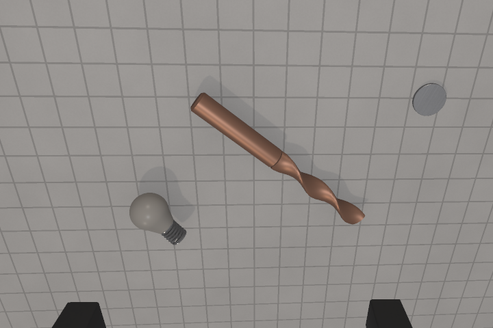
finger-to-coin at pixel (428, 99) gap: 6.4 in.
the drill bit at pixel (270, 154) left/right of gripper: Right.
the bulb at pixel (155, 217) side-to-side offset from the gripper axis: Left by 2.2 in.
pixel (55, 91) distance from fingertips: 6.3 in.
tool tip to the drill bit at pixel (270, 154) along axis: 4.3 in.
